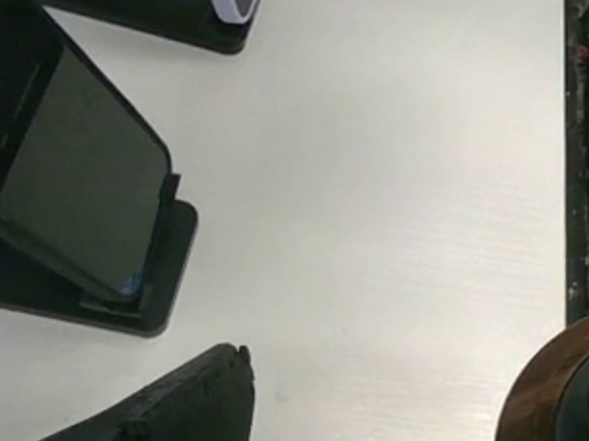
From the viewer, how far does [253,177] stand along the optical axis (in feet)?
1.485

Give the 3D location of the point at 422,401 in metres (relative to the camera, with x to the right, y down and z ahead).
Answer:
(0.062, 0.088, 0.402)

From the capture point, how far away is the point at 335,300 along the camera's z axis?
42.4cm

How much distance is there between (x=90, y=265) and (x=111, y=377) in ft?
0.231

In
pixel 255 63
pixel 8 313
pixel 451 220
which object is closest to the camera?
pixel 8 313

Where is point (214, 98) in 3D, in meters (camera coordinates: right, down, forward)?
(-0.040, -0.065, 0.473)

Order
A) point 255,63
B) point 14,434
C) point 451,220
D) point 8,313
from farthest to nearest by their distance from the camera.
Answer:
1. point 255,63
2. point 451,220
3. point 8,313
4. point 14,434

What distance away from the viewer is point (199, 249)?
0.432 m

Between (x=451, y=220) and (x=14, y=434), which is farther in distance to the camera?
(x=451, y=220)

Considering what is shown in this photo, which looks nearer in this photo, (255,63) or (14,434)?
(14,434)

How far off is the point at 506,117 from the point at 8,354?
0.287m

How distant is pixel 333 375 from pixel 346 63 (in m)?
0.187

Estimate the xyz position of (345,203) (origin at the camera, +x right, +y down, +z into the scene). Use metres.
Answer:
(0.028, -0.009, 0.451)

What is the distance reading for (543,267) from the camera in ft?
1.448

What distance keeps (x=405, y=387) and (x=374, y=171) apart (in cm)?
12.1

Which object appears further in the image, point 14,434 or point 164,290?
point 164,290

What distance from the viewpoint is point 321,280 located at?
0.428 meters

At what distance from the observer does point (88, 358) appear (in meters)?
0.403

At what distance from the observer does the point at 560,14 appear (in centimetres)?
52.9

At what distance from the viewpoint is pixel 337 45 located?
1.635ft

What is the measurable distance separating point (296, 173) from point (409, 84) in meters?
0.091

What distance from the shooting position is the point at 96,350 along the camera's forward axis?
404mm

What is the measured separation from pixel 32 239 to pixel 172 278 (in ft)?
0.338
